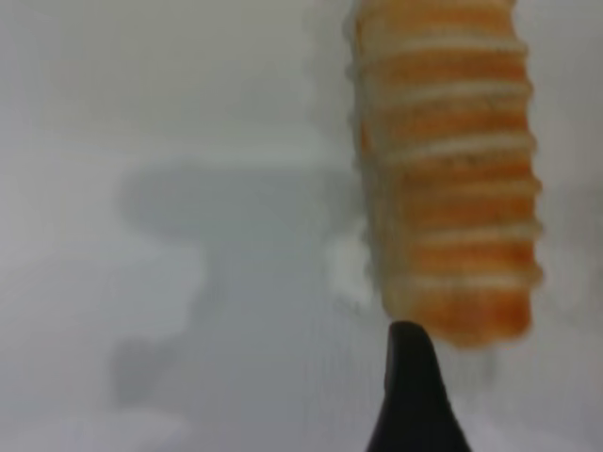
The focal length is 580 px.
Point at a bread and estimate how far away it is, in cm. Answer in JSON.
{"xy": [448, 169], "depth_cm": 20.6}
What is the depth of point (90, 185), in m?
0.230
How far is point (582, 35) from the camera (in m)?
0.260
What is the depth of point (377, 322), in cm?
24.2
